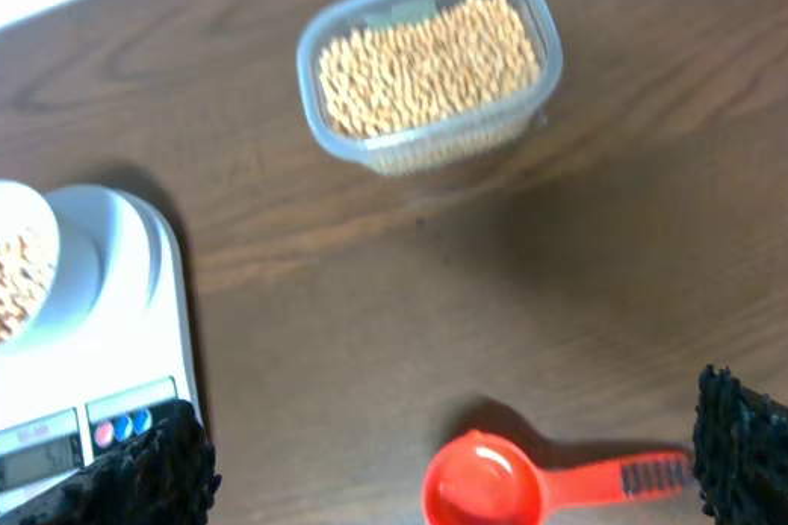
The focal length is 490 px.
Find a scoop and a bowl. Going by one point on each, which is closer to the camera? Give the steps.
Scoop: at (492, 495), depth ≈ 28.2 cm
Bowl: at (5, 211), depth ≈ 32.8 cm
Comparison: 28.2 < 32.8
Answer: scoop
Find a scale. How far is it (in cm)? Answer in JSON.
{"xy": [79, 392], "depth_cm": 32.9}
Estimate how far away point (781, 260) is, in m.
0.30
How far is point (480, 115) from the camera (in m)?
0.28
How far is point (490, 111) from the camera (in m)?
0.28
